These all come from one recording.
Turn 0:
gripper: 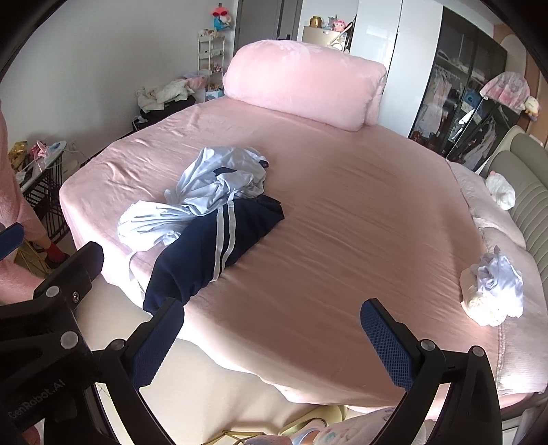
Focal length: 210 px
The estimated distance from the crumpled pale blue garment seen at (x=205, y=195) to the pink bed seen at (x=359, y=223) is thirty-four centimetres.
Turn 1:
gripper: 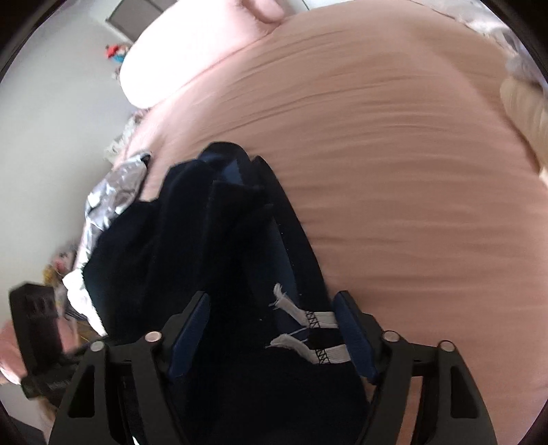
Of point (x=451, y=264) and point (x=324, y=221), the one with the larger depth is point (x=324, y=221).
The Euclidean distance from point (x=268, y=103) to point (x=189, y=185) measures nineteen centimetres.
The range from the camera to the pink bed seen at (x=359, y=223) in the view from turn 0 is forty-six centimetres.
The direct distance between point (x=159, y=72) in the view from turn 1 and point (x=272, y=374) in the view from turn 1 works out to one hundred three centimetres.
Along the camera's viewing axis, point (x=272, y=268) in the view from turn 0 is thirty-six centimetres out.
